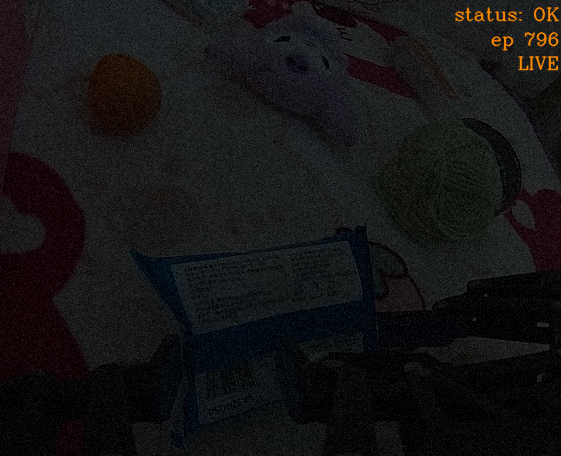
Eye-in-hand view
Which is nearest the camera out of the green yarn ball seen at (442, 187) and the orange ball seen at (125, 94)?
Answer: orange ball
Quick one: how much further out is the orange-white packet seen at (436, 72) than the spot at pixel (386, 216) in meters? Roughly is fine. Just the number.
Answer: 0.08
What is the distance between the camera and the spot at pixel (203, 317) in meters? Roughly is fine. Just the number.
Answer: 0.14
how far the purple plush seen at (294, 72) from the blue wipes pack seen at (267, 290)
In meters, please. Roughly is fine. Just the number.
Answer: 0.16
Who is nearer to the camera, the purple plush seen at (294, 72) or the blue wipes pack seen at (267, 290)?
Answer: blue wipes pack
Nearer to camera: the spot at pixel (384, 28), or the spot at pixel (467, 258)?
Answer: spot at pixel (467, 258)
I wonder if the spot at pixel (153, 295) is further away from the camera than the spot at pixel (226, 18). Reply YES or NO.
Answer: NO
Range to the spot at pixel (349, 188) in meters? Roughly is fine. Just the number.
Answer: 0.26
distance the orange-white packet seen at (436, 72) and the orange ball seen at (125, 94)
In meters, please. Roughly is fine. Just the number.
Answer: 0.28
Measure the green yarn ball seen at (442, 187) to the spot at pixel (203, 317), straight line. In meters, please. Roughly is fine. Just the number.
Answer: 0.16
